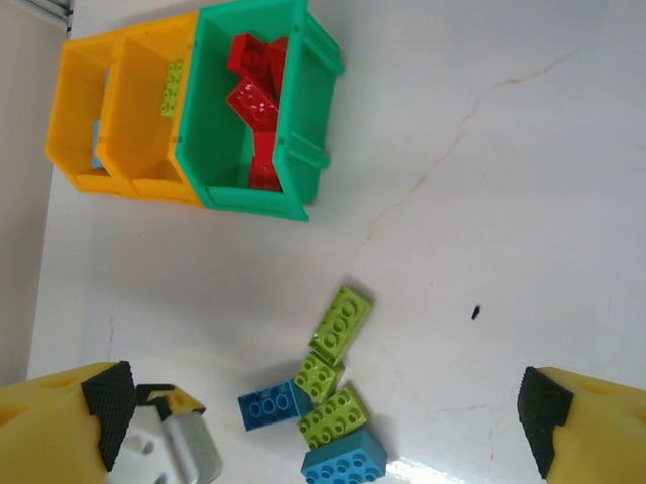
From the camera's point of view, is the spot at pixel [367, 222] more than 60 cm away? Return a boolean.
false

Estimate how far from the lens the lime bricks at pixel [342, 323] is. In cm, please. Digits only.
34.0

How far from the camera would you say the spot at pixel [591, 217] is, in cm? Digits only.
26.4

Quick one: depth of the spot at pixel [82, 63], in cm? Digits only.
49.3

